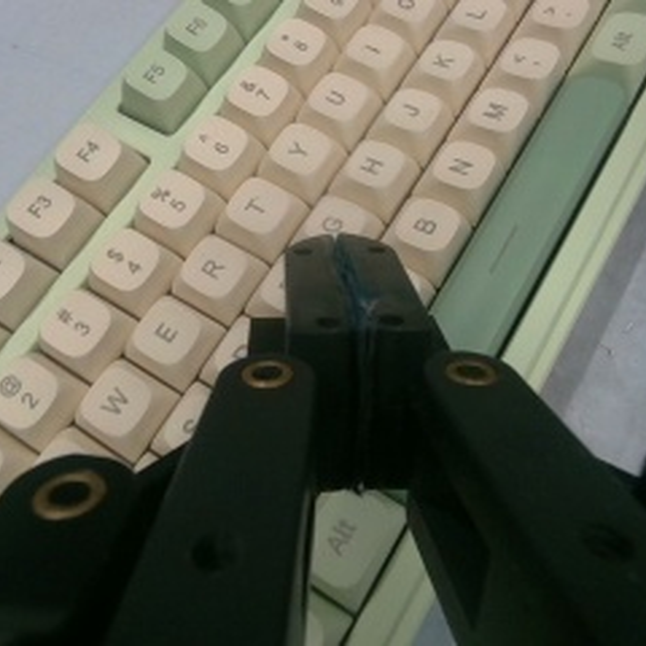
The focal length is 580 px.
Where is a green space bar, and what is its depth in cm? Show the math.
Position in the image: (483, 294)
Edges: (500, 192), (563, 228)
Size in the image = √((563 − 500)² + (228 − 192)²) = 73 px
Real size ≈ 1.7 cm
Distance from the camera = focal length × real size / size in the image = 580 × 1.7 / 73 = 13.5 cm
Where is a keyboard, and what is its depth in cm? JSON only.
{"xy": [445, 127], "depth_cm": 15.0}
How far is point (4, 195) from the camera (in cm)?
19.9
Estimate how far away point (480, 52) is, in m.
0.156
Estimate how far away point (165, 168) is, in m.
0.155
